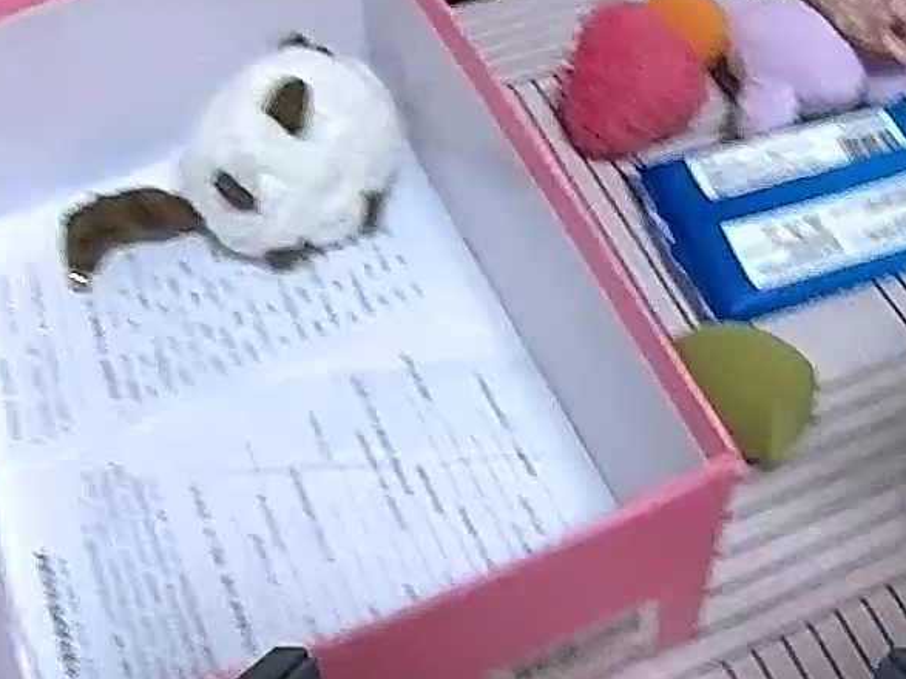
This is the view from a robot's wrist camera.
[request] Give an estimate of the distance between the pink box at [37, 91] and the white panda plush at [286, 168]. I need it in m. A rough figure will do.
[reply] 0.12
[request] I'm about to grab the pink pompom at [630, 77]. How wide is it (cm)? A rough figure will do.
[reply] 6
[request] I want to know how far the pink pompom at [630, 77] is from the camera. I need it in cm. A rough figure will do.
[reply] 45
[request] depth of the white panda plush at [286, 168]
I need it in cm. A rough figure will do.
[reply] 39
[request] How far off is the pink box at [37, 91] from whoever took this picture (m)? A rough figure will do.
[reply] 0.40
